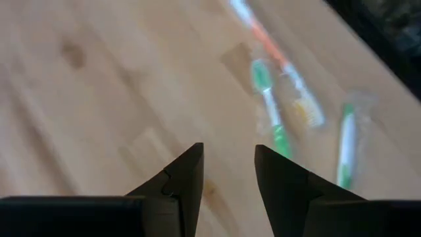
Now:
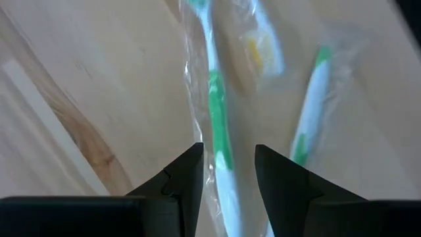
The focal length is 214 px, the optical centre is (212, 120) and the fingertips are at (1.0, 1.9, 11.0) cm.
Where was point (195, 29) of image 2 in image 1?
[262, 102]
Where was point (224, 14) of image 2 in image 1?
[279, 91]
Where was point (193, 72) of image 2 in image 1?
[263, 128]
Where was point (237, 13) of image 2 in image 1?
[288, 89]
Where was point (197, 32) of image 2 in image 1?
[263, 104]
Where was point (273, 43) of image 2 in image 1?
[313, 104]
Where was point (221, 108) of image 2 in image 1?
[286, 150]
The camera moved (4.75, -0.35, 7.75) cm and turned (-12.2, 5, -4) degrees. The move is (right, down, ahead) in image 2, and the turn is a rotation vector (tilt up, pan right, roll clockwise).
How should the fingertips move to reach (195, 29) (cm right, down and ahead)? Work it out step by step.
In image 1: (262, 102)
Lens distortion: small
Without the rotation = (262, 102) rotated by (12.2, -5, 4) degrees = (247, 58)
Shift in x = 247 − 195 = 52 px
Pixels from centre = 247 − 212 = 35 px
Depth = (focal length × move right − pixels from centre × move ahead) ÷ shift = (214 × 4.75 − 35 × 7.75) ÷ 52 = (1016.5 − 271.25) ÷ 52 = 745.25 ÷ 52 = 14.3 cm
Right of the camera = (x − centre x) × depth ÷ focal length = (195 − 212) × 14.3 ÷ 214 = -1.1 cm
Down from the camera = (y − centre y) × depth ÷ focal length = (29 − 120) × 14.3 ÷ 214 = -6.1 cm
From the fingertips = (right, down, depth) − fingertips = (-1.1, -6.1, 14.3) − (1.0, 1.9, 11.0) = (-2.1, -8.0, 3.3) cm
Would the fingertips close on that exact spot? no
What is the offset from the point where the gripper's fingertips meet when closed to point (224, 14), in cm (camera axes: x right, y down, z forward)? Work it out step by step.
In image 1: (279, 91)
Lens distortion: small
Without the rotation = (279, 91) rotated by (12.2, -5, 4) degrees = (265, 48)
Shift in x = 265 − 224 = 41 px
Pixels from centre = 265 − 212 = 53 px
Depth = (focal length × move right − pixels from centre × move ahead) ÷ shift = (214 × 4.75 − 53 × 7.75) ÷ 41 = (1016.5 − 410.75) ÷ 41 = 605.75 ÷ 41 = 14.8 cm
Right of the camera = (x − centre x) × depth ÷ focal length = (224 − 212) × 14.8 ÷ 214 = 0.8 cm
Down from the camera = (y − centre y) × depth ÷ focal length = (14 − 120) × 14.8 ÷ 214 = -7.3 cm
From the fingertips = (right, down, depth) − fingertips = (0.8, -7.3, 14.8) − (1.0, 1.9, 11.0) = (-0.2, -9.2, 3.8) cm
Would the fingertips close on that exact spot? no
